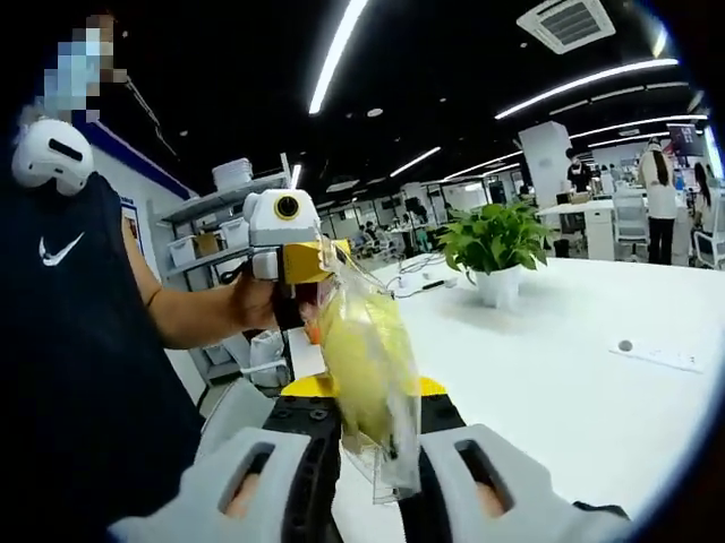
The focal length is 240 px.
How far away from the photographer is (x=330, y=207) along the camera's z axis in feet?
19.729

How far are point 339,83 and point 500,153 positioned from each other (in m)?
4.517

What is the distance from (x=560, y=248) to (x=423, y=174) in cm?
399.0

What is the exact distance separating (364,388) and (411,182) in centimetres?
644.0

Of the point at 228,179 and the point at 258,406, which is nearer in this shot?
the point at 258,406

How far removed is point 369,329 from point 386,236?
5.786 m

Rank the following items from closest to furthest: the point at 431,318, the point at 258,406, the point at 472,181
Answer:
the point at 258,406 → the point at 431,318 → the point at 472,181

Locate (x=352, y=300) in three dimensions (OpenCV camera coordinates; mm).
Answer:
(-4, 12, 88)

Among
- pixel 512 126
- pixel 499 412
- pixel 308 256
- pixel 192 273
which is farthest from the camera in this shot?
pixel 512 126

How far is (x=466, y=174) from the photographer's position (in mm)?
5351

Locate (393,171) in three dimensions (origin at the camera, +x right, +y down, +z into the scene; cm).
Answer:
(73.0, -240.5, 563.0)

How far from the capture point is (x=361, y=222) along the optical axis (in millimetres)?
6123

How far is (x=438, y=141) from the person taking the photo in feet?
15.018

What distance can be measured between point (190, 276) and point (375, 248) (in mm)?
4357

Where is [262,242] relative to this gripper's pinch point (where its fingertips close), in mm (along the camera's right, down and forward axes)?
(-112, -80, 93)

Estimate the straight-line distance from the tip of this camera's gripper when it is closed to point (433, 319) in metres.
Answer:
0.664

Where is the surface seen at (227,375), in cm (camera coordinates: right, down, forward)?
(-150.5, 118.6, 210.8)

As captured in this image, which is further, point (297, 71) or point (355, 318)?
point (297, 71)

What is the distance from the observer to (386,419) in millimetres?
66

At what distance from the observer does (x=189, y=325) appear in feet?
0.941

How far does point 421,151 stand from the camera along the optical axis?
4.981m

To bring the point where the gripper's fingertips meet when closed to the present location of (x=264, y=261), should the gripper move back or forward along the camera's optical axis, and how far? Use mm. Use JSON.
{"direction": "forward", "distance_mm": 45}

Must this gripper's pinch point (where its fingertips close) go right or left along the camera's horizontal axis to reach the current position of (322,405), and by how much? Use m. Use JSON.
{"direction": "left", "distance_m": 0.027}

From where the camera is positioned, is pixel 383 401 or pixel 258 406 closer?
pixel 383 401

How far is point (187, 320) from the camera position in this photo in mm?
287

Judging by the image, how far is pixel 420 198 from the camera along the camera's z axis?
5741 mm

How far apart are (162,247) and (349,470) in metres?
2.635
